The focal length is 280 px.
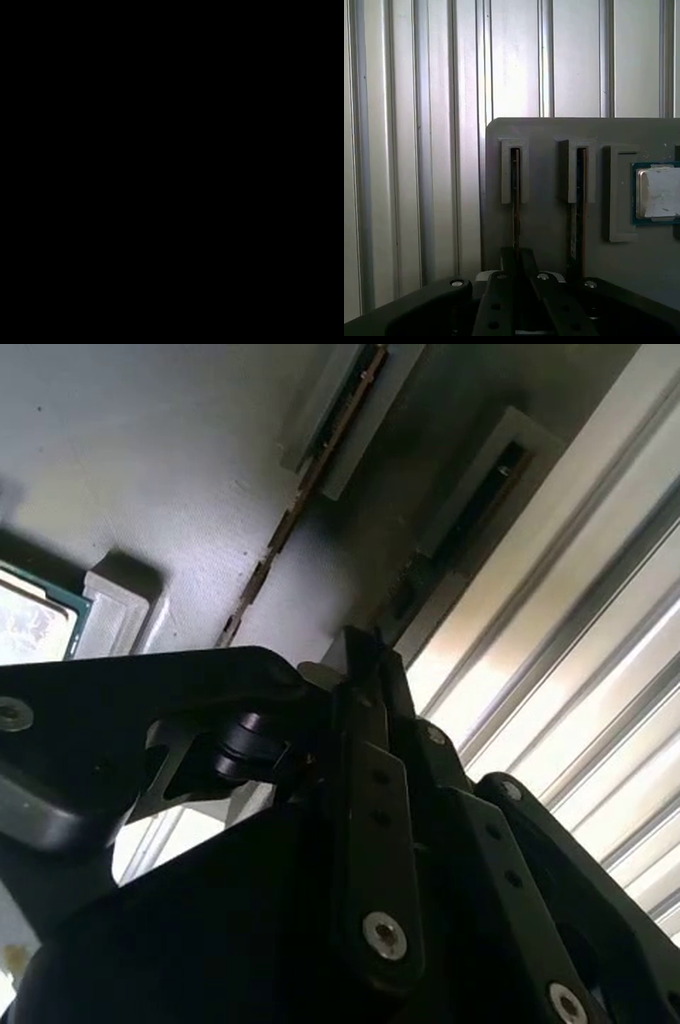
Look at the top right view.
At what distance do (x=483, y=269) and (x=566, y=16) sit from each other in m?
0.17

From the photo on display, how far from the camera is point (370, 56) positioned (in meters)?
0.17

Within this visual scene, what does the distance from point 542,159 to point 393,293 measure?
0.422 ft

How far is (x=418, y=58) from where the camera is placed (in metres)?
0.17

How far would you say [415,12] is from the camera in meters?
0.17

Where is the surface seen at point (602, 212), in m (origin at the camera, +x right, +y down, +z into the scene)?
(0.055, 0.028, 0.172)

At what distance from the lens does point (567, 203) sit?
16.8 cm

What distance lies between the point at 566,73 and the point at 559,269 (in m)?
0.12

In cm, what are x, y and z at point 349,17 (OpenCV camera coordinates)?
(-10.1, -9.4, 16.7)

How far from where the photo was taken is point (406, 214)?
17.2cm

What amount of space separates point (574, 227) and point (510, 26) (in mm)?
130

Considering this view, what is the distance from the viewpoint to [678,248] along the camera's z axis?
0.585ft

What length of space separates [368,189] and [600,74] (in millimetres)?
165

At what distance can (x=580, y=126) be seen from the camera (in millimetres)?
170

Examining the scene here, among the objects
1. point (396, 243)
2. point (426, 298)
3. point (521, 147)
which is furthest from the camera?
point (396, 243)

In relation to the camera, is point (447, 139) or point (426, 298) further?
point (447, 139)

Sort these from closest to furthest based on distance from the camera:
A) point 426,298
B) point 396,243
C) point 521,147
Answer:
point 426,298
point 521,147
point 396,243

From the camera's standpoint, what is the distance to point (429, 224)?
0.17 meters

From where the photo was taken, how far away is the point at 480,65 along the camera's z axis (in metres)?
0.17

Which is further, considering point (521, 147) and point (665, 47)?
point (665, 47)

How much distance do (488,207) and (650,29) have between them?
0.504ft

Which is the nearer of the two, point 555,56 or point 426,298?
point 426,298

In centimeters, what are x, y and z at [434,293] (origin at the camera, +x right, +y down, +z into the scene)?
(-2.9, 4.6, 10.0)
